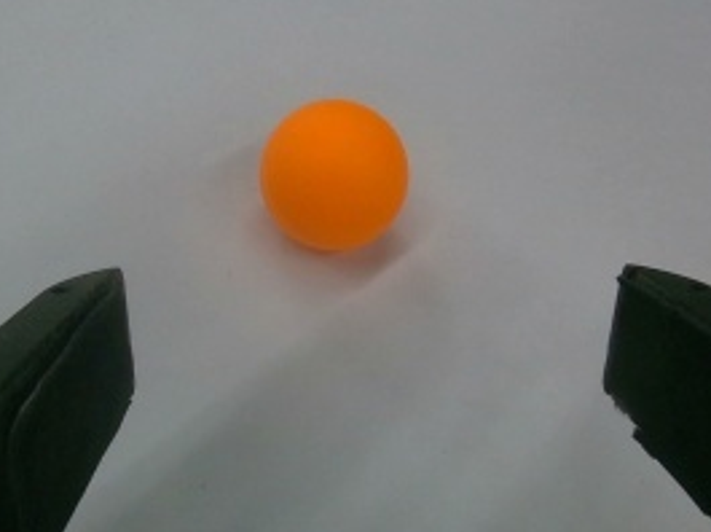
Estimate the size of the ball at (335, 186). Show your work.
Actual span: about 3.9 cm
Opposite edges: (335, 100), (335, 253)
Span in the image = 253 - 100 = 153 px
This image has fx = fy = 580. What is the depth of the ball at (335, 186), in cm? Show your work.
Depth = focal length * actual span / span in the image = 580 * 3.9 / 153 = 14.8 cm
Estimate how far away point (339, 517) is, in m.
0.126
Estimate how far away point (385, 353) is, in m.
0.150
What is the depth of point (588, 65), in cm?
23.9
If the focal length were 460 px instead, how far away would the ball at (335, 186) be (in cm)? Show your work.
Depth = focal length * actual span / span in the image = 460 * 3.9 / 153 = 11.7 cm
